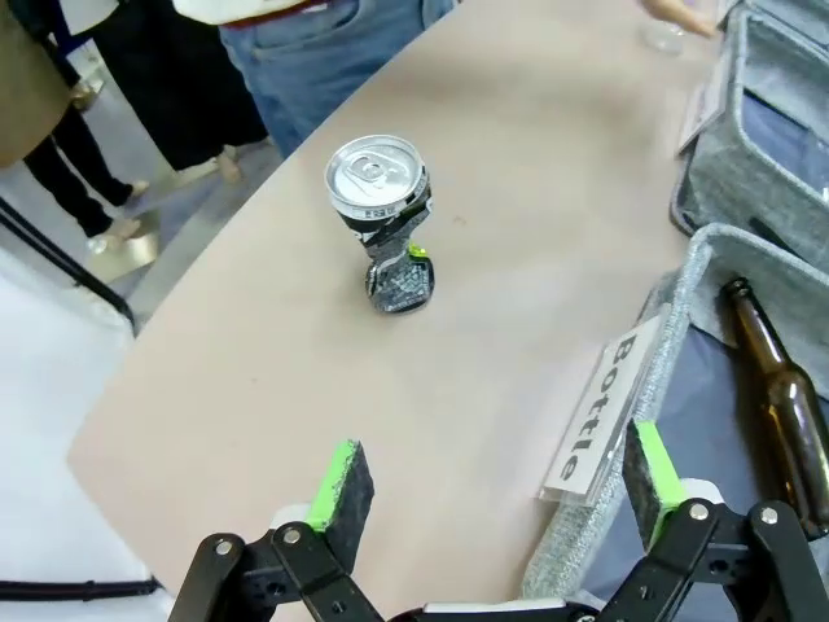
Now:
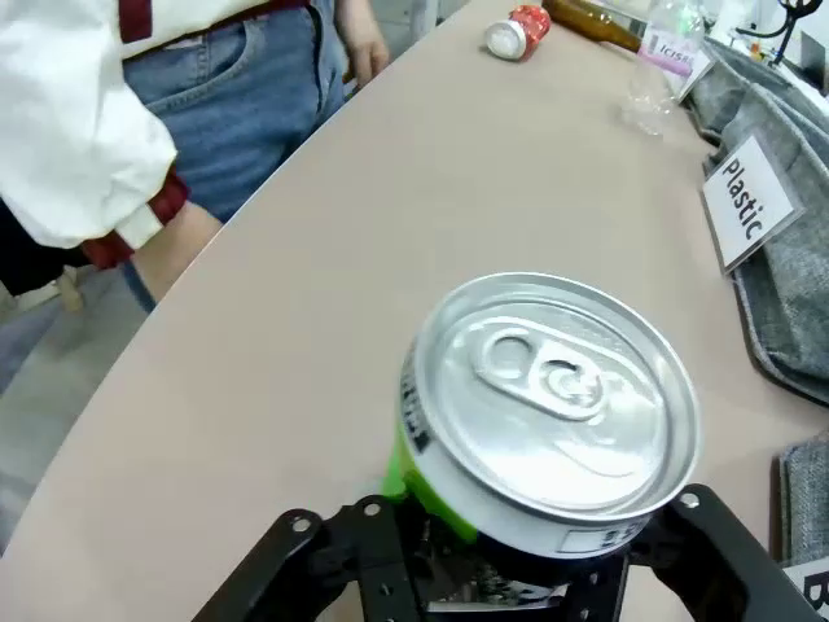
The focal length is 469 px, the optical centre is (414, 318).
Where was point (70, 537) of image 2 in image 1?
[227, 260]
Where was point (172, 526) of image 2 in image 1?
[282, 251]
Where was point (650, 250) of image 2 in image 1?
[613, 133]
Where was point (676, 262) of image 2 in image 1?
[632, 143]
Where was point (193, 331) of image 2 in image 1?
[310, 163]
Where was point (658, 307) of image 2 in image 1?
[598, 169]
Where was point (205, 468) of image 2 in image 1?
[304, 226]
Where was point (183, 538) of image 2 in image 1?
[286, 256]
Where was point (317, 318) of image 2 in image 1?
hidden
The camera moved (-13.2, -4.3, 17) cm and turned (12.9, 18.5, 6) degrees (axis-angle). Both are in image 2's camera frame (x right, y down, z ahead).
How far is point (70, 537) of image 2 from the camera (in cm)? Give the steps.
In image 1: (227, 260)
Lens distortion: too large to triangulate
Depth ≈ 15.1 cm
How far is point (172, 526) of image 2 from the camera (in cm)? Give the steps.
In image 1: (282, 251)
Lens distortion: too large to triangulate
Depth ≈ 16.4 cm
